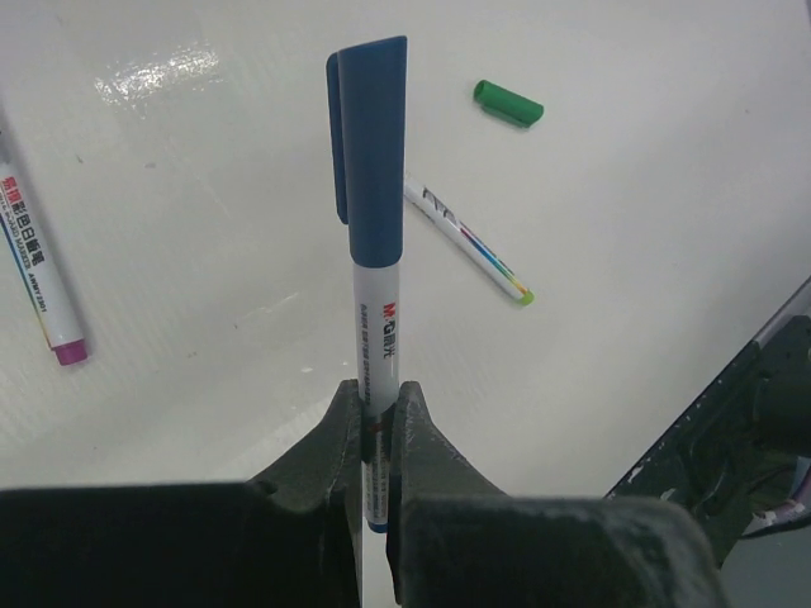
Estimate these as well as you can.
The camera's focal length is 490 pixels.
Please compare the blue cap at <368, 72> and the green cap at <499, 101> and say which is nearer to the camera.
=> The blue cap.
